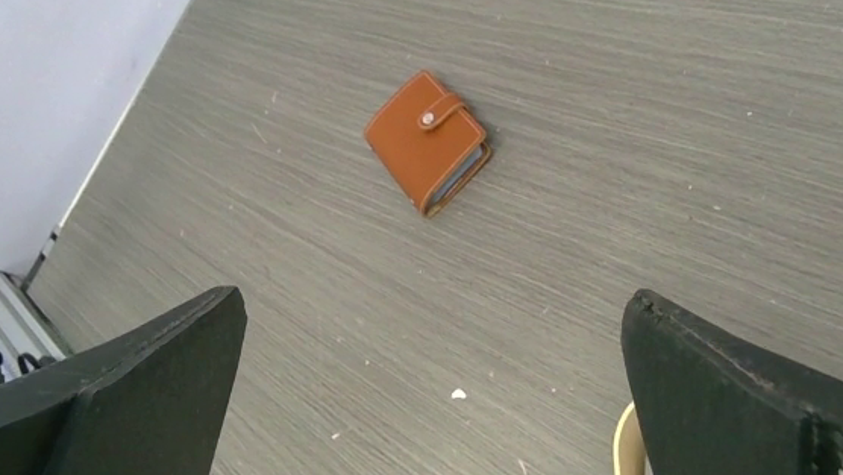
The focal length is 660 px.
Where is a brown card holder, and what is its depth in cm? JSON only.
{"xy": [423, 134], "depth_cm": 51.0}
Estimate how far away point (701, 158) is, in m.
0.411
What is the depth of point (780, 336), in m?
0.355
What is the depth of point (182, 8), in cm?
82.8
